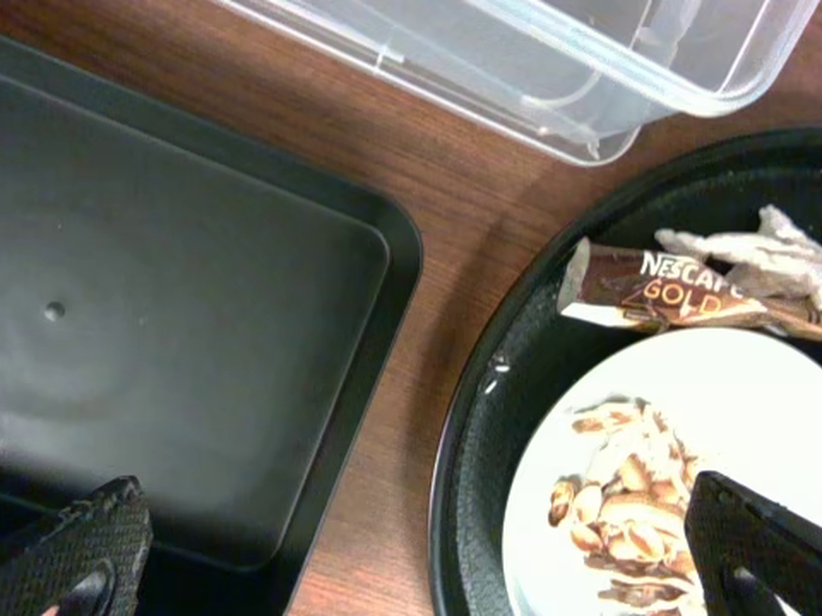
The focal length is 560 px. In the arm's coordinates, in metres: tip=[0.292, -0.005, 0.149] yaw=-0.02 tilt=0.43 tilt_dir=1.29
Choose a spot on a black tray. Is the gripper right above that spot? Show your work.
Black tray: at (144, 283)
Spot straight below the gripper: (380, 372)
Gap right in the image ≈ -0.101 m
Gap up in the image ≈ 0.037 m
Image right, in the arm's axes = (cos(yaw), sin(yaw)) = (cos(-0.02), sin(-0.02)) = (1.000, -0.020)
Image up, in the arm's axes = (-sin(yaw), cos(yaw)) = (0.020, 1.000)
Move = gap right × image right + gap up × image up = -0.101 × (1.000, -0.020) + 0.037 × (0.020, 1.000) = (-0.100, 0.039) m
Goal = tip + move = (0.292, -0.005) + (-0.100, 0.039) = (0.192, 0.034) m
Length of the move = √((-0.100)² + 0.039²) = 0.107 m
Lined up (within 0.02 m)? 0.107 ≥ 0.02, so no
